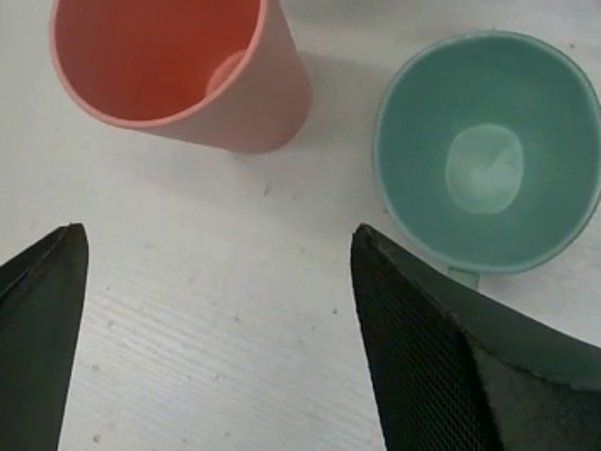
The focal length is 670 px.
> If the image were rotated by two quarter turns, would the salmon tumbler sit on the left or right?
Right.
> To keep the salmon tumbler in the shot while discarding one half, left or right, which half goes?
Right.
